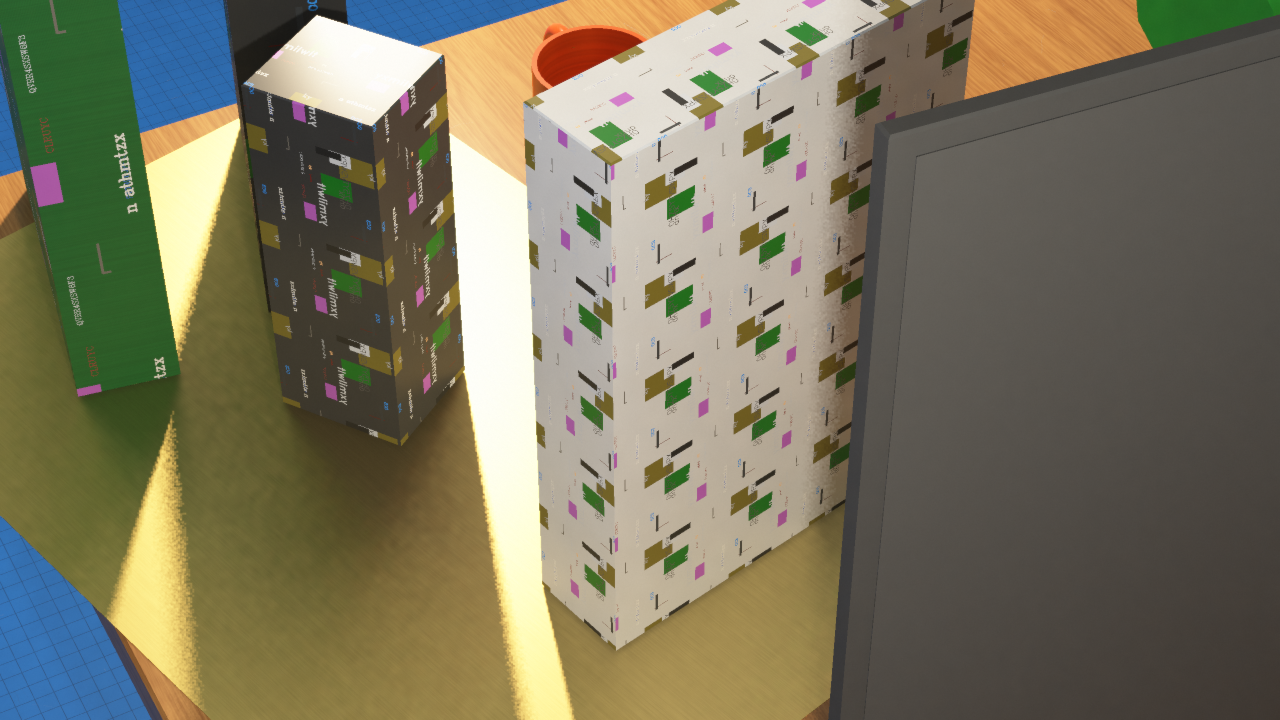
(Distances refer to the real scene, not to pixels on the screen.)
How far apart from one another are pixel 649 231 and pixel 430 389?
0.299 metres

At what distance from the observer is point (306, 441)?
128.9 cm

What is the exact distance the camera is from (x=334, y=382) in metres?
1.279

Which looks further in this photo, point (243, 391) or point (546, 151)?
point (243, 391)

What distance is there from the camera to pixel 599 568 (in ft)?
3.797

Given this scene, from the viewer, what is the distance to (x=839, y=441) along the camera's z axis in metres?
1.220

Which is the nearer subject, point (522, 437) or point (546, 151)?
point (546, 151)

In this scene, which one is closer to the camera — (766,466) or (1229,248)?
(1229,248)

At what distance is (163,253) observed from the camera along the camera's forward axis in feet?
4.594

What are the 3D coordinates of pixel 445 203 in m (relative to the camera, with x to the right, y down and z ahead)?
(-0.097, -0.078, 1.242)

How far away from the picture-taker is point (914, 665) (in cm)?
83.5

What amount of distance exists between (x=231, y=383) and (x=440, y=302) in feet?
0.429

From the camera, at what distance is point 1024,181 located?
27.76 inches

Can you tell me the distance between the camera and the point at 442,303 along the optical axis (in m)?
1.276

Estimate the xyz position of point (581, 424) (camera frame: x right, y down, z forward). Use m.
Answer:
(-0.026, 0.029, 1.106)

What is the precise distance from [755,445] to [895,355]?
44.1cm

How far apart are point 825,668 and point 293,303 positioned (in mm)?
323

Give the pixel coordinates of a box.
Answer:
(358, 225)
